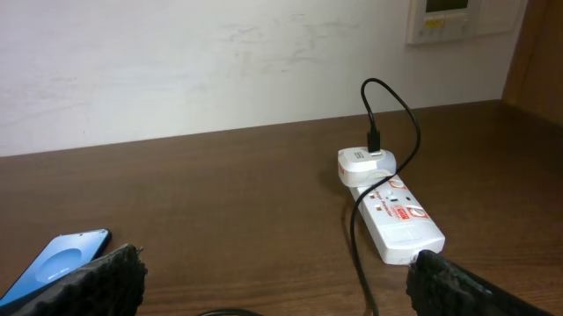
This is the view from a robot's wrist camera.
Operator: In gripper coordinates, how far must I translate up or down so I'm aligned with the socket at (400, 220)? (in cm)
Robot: 12 down
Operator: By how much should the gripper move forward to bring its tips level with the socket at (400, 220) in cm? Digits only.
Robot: 18
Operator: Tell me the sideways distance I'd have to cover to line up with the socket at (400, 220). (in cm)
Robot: 13 right
